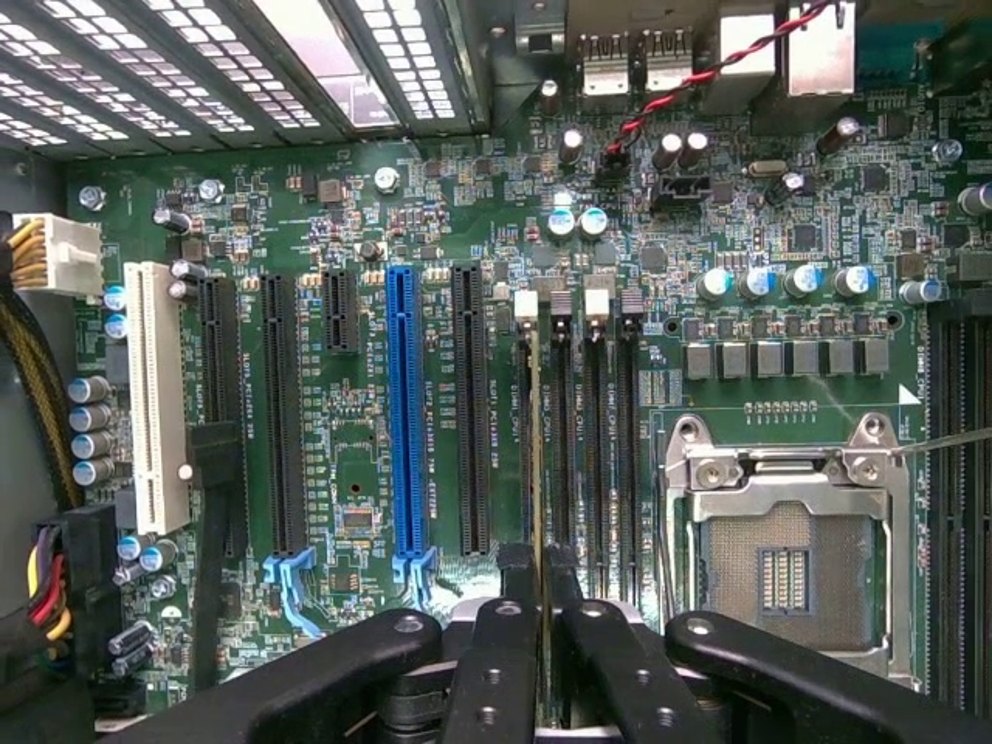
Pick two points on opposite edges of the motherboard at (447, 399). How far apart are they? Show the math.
Real size ≈ 26.7 cm
Opposite edges: (110, 409), (931, 387)
Size in the image = √((931 - 110)² + (409 - 387)²) = 821 px
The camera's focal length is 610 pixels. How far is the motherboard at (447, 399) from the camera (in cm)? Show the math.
Distance from the camera = focal length × real size / size in the image = 610 × 26.7 / 821 = 19.8 cm
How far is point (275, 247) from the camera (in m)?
0.20
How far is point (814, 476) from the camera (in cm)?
18.6
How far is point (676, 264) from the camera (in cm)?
19.1
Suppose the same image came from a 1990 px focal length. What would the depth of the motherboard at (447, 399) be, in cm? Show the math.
Distance from the camera = focal length × real size / size in the image = 1990 × 26.7 / 821 = 64.7 cm
